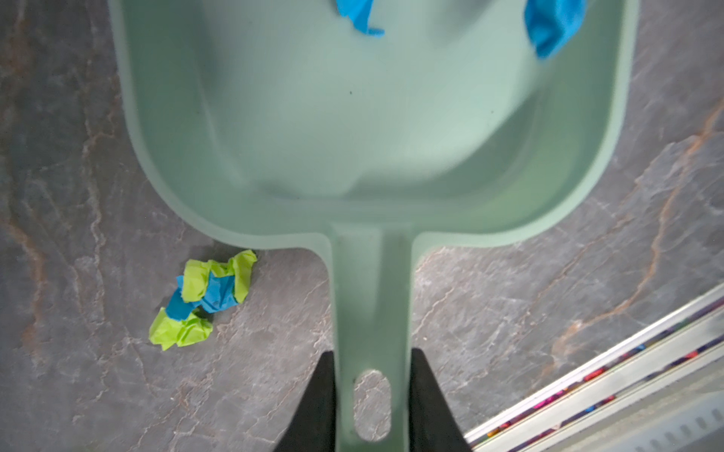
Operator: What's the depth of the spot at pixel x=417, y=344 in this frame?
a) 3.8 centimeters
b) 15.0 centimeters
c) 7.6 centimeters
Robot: b
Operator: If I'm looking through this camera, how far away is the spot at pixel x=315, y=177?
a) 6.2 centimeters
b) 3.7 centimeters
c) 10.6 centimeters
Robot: c
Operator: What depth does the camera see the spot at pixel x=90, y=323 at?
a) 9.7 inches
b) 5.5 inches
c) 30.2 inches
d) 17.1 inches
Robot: b
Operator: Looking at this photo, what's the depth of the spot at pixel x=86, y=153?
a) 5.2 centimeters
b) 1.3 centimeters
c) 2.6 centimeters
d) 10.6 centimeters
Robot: d
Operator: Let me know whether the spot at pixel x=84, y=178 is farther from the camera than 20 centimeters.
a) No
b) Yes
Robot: a
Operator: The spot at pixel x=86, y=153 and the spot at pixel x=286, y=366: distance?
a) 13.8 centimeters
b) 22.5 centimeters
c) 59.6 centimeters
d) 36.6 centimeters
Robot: a
